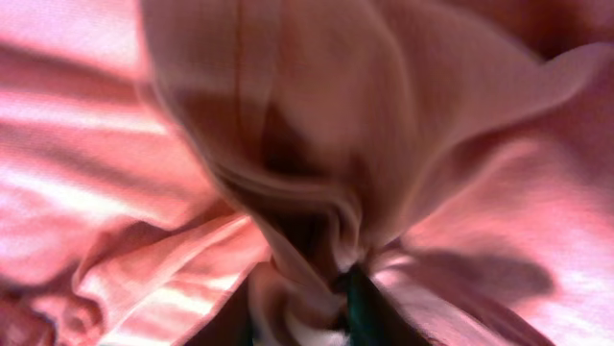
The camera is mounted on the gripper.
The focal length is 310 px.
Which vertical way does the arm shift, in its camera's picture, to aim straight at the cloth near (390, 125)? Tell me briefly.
In the picture, up.

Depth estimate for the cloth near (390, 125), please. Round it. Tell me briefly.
Approximately 9 cm.

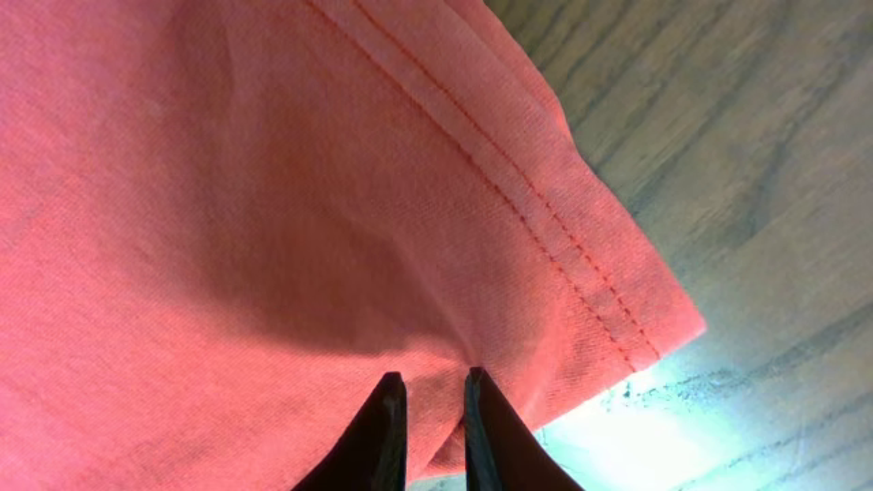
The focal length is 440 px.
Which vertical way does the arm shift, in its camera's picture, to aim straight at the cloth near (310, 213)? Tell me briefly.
In the picture, up.

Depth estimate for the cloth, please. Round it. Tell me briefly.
Approximately 10 cm.

